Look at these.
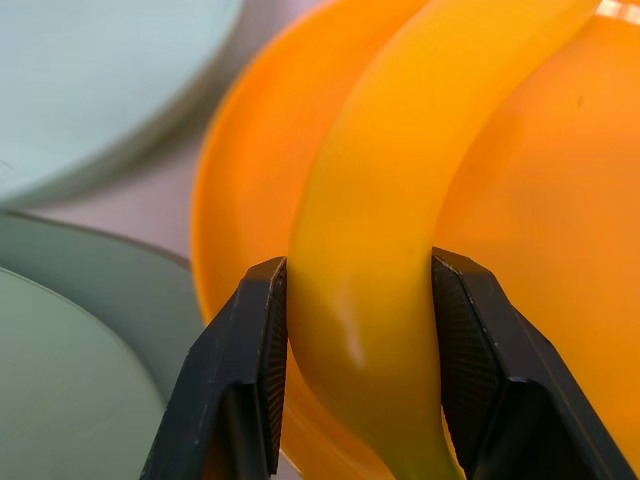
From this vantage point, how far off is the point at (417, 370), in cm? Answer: Approx. 7.9 cm
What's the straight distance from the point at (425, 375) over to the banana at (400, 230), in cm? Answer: Approx. 3.0 cm
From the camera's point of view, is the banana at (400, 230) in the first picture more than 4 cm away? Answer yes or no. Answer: Yes
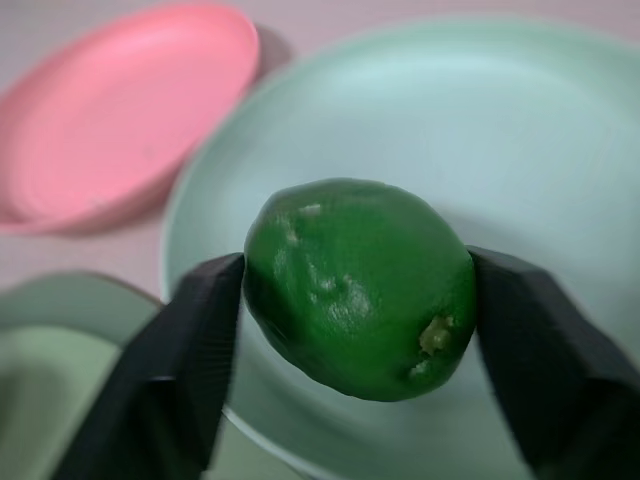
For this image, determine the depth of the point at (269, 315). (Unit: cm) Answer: Approx. 9.5 cm
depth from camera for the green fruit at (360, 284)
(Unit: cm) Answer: Approx. 8.1 cm
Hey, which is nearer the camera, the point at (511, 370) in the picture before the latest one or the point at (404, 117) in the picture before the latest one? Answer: The point at (511, 370) in the picture before the latest one
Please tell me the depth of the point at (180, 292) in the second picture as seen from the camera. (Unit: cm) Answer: Approx. 7.9 cm
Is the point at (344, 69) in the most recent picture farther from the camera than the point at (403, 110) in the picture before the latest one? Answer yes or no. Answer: Yes
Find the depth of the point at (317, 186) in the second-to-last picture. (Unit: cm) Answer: Approx. 9.0 cm
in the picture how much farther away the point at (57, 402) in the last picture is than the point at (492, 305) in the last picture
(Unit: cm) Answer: Approx. 6.6 cm
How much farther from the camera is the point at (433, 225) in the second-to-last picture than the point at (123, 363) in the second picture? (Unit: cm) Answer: 2.6 cm
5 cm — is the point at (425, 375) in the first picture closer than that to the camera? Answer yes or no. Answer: No
